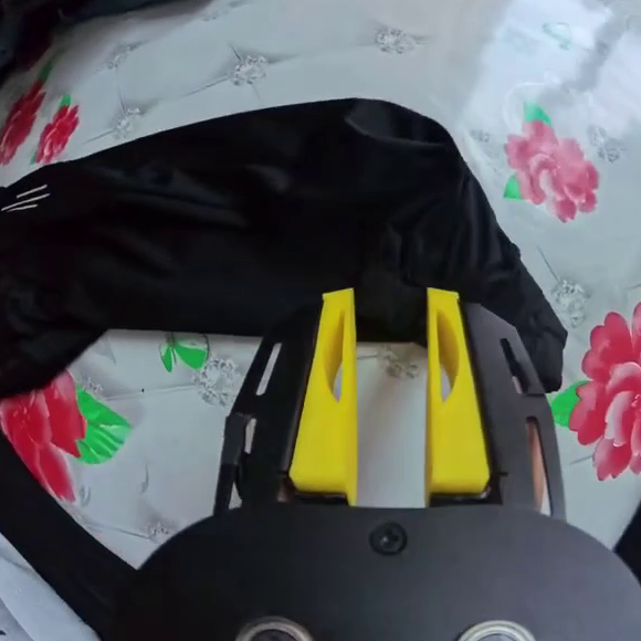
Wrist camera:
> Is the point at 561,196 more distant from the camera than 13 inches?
nope
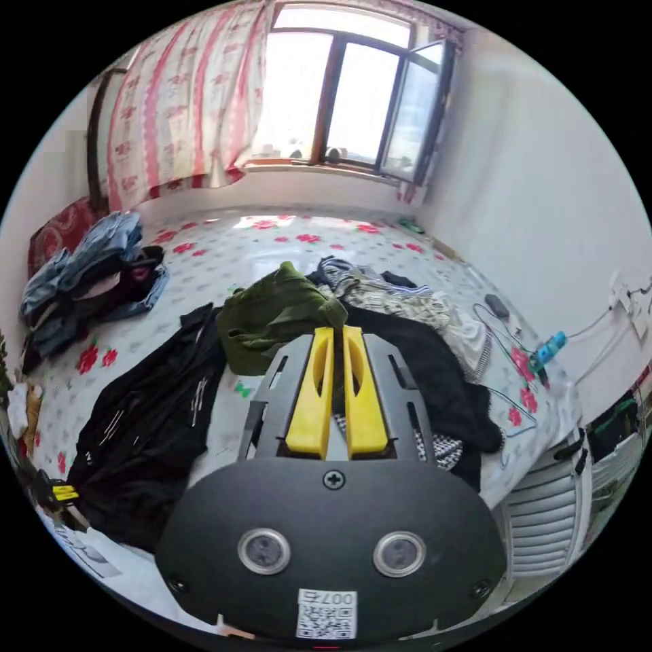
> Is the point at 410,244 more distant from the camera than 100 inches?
nope
